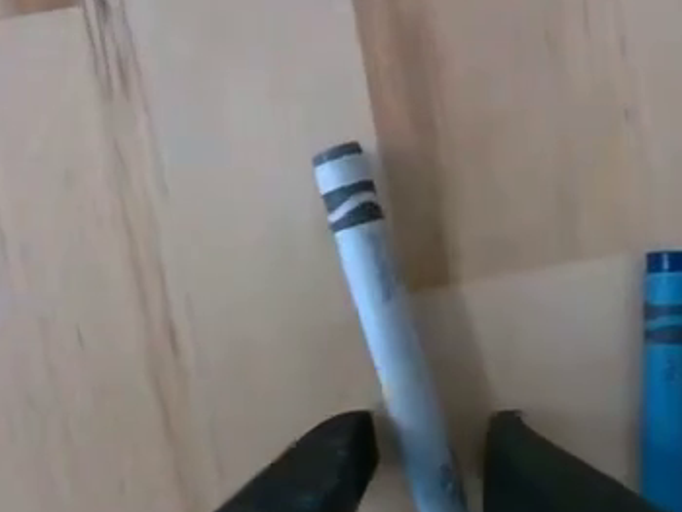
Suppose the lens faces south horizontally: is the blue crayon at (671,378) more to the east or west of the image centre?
West.

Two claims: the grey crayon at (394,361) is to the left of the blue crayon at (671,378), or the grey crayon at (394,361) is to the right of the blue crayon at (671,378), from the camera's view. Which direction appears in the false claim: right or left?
Right.

